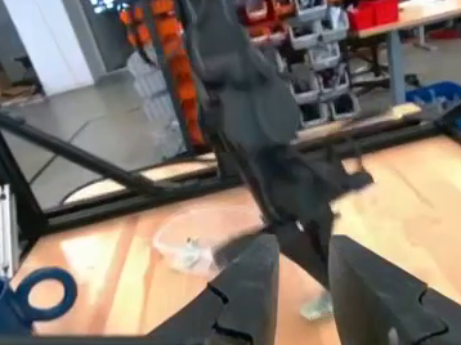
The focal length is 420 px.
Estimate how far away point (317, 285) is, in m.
0.457
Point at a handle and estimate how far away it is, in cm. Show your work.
Position in the image: (50, 313)
Edge pixels: (36, 270), (59, 316)
Size in pixels = sqrt((59 - 36)**2 + (316 - 270)**2) = 51 px
Physical size ~ 6.1 cm
Depth = focal length * physical size / size in pixels = 420 * 6.1 / 51 = 50.2 cm
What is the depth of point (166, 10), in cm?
242.6
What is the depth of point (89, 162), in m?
0.664
